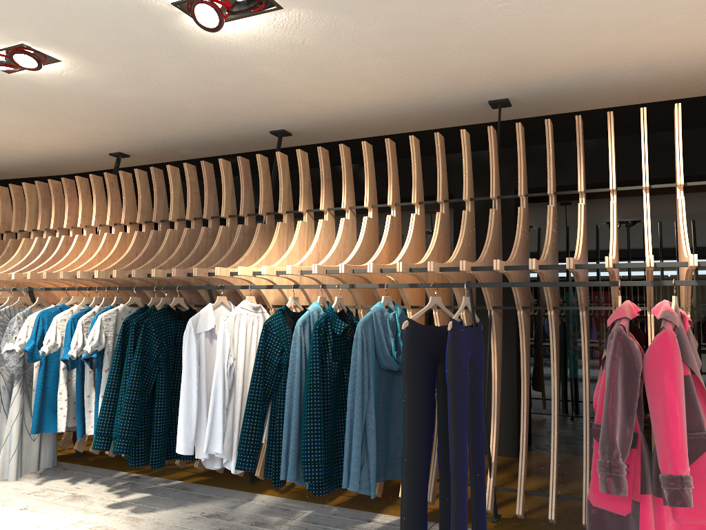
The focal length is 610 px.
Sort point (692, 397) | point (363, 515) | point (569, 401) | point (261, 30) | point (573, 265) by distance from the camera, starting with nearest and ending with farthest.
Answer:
1. point (692, 397)
2. point (573, 265)
3. point (261, 30)
4. point (363, 515)
5. point (569, 401)

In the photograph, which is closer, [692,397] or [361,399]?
[692,397]

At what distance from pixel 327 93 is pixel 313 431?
227 cm

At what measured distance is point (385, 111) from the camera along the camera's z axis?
4577mm

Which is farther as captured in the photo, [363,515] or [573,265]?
[363,515]

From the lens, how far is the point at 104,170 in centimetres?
713

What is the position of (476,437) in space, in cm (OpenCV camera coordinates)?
(68, 101, 338)

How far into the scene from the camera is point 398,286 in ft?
11.8

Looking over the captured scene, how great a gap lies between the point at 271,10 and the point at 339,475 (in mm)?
2606

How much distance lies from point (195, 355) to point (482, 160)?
11.6 feet

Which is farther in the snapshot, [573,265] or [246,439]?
[246,439]

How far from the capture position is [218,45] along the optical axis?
3508mm

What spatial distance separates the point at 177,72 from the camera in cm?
391

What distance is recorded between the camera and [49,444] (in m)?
4.94

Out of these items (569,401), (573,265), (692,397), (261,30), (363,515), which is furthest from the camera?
(569,401)

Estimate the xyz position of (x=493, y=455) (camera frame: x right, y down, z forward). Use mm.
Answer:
(870, 1248, 3792)

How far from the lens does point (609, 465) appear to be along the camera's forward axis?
266 cm

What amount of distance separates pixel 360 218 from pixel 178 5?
13.5 ft

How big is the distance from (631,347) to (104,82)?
3578 millimetres

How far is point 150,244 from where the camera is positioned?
17.1 feet

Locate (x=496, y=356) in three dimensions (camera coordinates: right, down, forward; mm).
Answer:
(920, 655, 3931)

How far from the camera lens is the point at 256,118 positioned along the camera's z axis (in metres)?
4.78

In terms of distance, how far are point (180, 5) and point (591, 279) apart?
446 cm
